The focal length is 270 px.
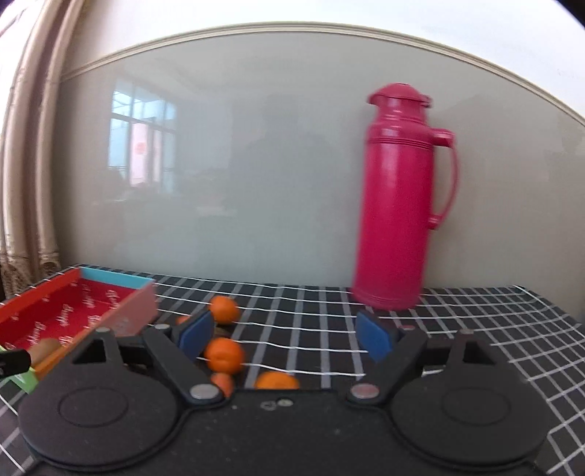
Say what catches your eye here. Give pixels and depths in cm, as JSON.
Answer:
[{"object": "box", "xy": [74, 312], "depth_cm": 32.7}, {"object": "oranges", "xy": [223, 355], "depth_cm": 25.3}, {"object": "tall pink thermos", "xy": [401, 205], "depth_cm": 39.5}]

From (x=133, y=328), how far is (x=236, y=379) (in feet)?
0.50

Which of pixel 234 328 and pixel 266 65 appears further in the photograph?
pixel 266 65

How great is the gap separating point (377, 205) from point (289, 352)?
0.26 meters

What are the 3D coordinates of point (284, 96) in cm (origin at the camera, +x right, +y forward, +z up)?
(-0.2, 47.3, 29.6)

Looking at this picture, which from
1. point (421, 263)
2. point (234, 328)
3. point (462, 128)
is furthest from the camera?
point (462, 128)

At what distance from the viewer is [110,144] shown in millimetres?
517

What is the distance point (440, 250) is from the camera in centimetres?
51.4

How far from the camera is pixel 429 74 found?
43.1cm

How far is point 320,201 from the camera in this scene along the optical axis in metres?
0.52

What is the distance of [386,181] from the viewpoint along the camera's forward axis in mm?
399

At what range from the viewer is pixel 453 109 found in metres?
0.44

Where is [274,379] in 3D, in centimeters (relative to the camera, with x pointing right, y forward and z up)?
(-1.0, 21.8, -11.3)

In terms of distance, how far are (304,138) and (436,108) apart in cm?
29.3

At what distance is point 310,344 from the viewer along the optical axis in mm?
331

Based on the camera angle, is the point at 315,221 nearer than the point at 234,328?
No

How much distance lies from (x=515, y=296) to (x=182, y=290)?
2.317ft

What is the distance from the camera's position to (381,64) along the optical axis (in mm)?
438
